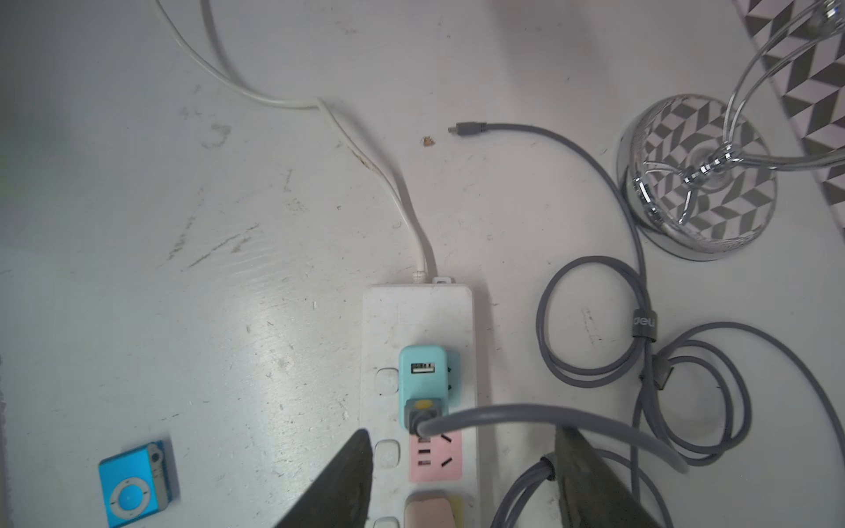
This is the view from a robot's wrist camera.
1. Give the pixel coordinates of the white power strip.
x=417, y=311
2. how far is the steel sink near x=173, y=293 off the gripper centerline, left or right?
I'd need a view that shows the steel sink, and this one doesn't.
3. How far apart are the fingertips and the teal adapter?
Measured at the fingertips, my distance to the teal adapter is 77 millimetres.
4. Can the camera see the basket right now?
no
